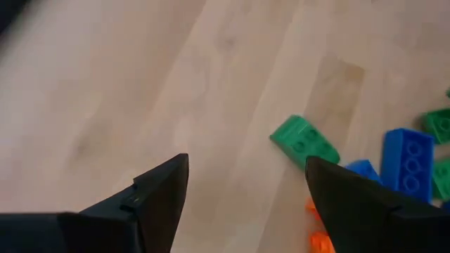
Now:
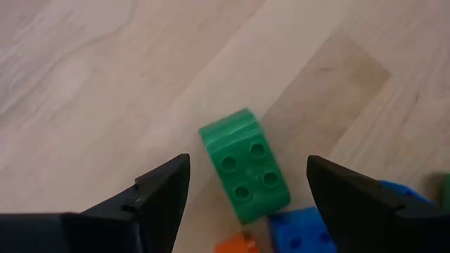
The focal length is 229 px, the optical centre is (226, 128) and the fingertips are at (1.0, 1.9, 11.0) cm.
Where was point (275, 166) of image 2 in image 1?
[324, 139]
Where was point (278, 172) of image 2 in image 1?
[328, 142]
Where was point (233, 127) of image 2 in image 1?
[292, 126]
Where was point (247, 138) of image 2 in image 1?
[302, 129]
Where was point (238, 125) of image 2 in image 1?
[294, 124]
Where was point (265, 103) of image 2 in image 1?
[301, 108]
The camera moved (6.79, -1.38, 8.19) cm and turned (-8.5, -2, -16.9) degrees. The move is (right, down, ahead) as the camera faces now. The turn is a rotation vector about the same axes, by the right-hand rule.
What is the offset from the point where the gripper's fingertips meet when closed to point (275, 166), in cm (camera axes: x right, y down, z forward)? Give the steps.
In image 1: (324, 139)
Lens distortion: small
Corrected for the turn = (324, 139) rotated by (8.5, 2, 16.9) degrees = (330, 135)
Shift in x = 330 - 275 = 55 px
Pixels from centre = 330 - 226 = 104 px
Depth = (focal length * move right - pixels from centre * move ahead) / shift = (229 * 6.79 - 104 * 8.19) / 55 = (1554.91 - 851.76) / 55 = 703.15 / 55 = 12.8 cm
Right of the camera = (x - centre x) * depth / focal length = (275 - 226) * 12.8 / 229 = 2.7 cm
Down from the camera = (y - centre y) * depth / focal length = (166 - 128) * 12.8 / 229 = 2.1 cm
Offset = (right, down, depth) - fingertips = (2.7, 2.1, 12.8) - (1.0, 1.9, 11.0) = (1.7, 0.2, 1.8) cm
Is that point where the fingertips would close? no
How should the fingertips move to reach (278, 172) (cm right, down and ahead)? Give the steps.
In image 1: (328, 142)
Lens distortion: small
Corrected for the turn = (328, 142) rotated by (8.5, 2, 16.9) degrees = (333, 139)
Shift in x = 333 - 278 = 55 px
Pixels from centre = 333 - 226 = 107 px
Depth = (focal length * move right - pixels from centre * move ahead) / shift = (229 * 6.79 - 107 * 8.19) / 55 = (1554.91 - 876.33) / 55 = 678.58 / 55 = 12.3 cm
Right of the camera = (x - centre x) * depth / focal length = (278 - 226) * 12.3 / 229 = 2.8 cm
Down from the camera = (y - centre y) * depth / focal length = (172 - 128) * 12.3 / 229 = 2.4 cm
Offset = (right, down, depth) - fingertips = (2.8, 2.4, 12.3) - (1.0, 1.9, 11.0) = (1.8, 0.5, 1.3) cm
Is that point where the fingertips would close? maybe
